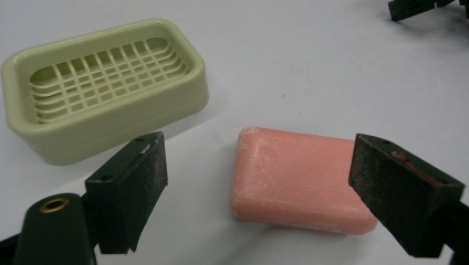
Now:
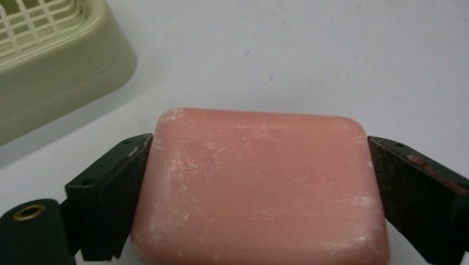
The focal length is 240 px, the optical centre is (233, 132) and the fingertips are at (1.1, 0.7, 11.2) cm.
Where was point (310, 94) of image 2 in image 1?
[327, 126]
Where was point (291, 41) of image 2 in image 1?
[314, 90]
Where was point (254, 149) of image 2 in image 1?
[301, 153]
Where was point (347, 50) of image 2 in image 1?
[352, 99]
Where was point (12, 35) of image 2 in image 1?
[138, 80]
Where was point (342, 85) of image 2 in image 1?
[349, 122]
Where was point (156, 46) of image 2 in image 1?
[221, 86]
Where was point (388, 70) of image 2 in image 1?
[380, 114]
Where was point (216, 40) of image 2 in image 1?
[262, 85]
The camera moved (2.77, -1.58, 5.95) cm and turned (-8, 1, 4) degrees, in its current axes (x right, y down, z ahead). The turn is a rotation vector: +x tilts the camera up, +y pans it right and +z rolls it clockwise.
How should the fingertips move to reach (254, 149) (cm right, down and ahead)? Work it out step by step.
In image 1: (301, 153)
Lens distortion: small
Corrected for the turn = (301, 153) rotated by (8, -1, -4) degrees = (297, 115)
Disparity in x = 297 − 254 = 43 px
Pixels from centre = 297 − 233 = 64 px
Depth = (focal length × move right − pixels from centre × move ahead) ÷ disparity = (240 × 2.77 − 64 × 5.95) ÷ 43 = (664.8 − 380.8) ÷ 43 = 284 ÷ 43 = 6.6 cm
Right of the camera = (x − centre x) × depth ÷ focal length = (254 − 233) × 6.6 ÷ 240 = 0.6 cm
Down from the camera = (y − centre y) × depth ÷ focal length = (149 − 132) × 6.6 ÷ 240 = 0.5 cm
From the fingertips = (right, down, depth) − fingertips = (0.6, 0.5, 6.6) − (1.1, 0.7, 11.2) = (-0.5, -0.2, -4.6) cm
Between the fingers? maybe
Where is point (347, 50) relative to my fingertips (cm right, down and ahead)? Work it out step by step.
In image 1: (352, 99)
Lens distortion: small
Corrected for the turn = (352, 99) rotated by (8, -1, -4) degrees = (347, 56)
Disparity in y = 56 − 50 = 6 px, too small to triangulate
Depth by eye ≈ 14.0 cm
Right of the camera = (x − centre x) × depth ÷ focal length = (347 − 233) × 14.0 ÷ 240 = 6.7 cm
Down from the camera = (y − centre y) × depth ÷ focal length = (50 − 132) × 14.0 ÷ 240 = -4.8 cm
From the fingertips = (right, down, depth) − fingertips = (6.7, -4.8, 14.0) − (1.1, 0.7, 11.2) = (5.6, -5.5, 2.8) cm
Between the fingers? no
